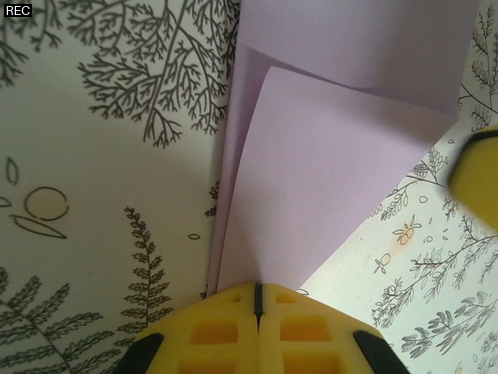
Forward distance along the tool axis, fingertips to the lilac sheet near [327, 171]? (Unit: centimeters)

2.0 cm

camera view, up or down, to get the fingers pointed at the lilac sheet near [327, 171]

Up

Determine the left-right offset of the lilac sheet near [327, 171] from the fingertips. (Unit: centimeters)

Right 2.2 cm

